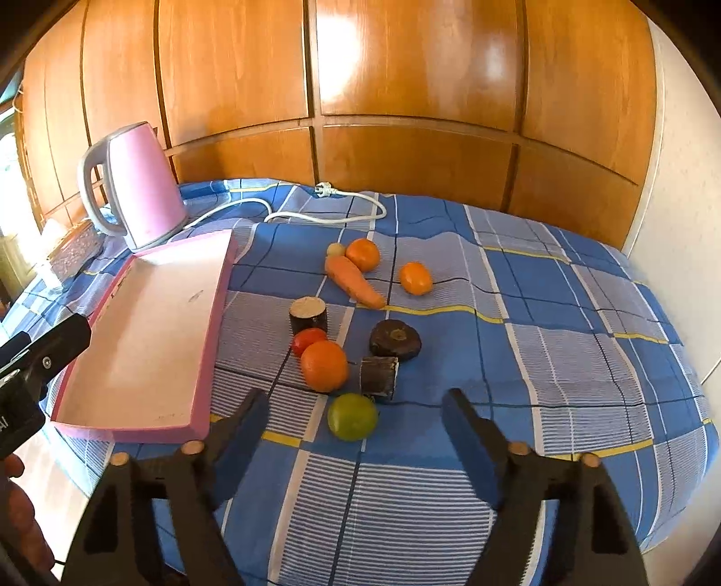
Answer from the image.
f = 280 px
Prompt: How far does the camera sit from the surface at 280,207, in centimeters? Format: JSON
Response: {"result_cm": 46.3}

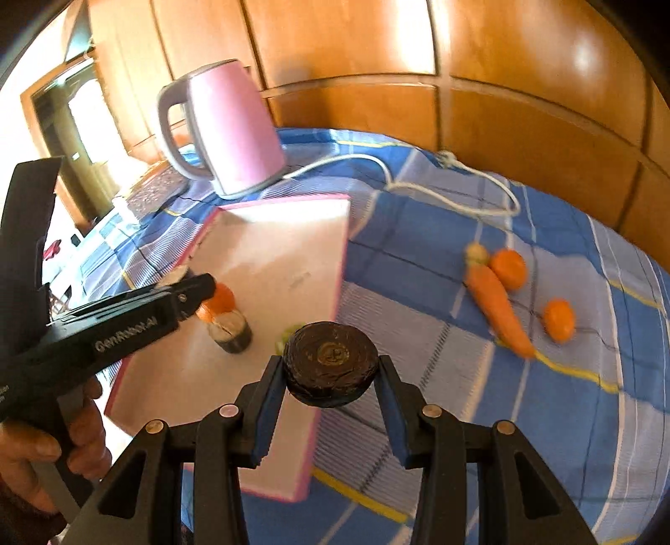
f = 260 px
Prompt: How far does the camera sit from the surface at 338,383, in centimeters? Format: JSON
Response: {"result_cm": 9.7}

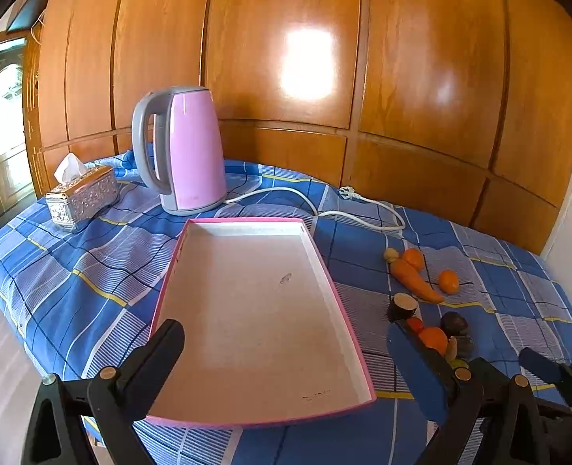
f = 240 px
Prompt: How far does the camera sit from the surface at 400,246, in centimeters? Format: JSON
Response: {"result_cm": 39.5}

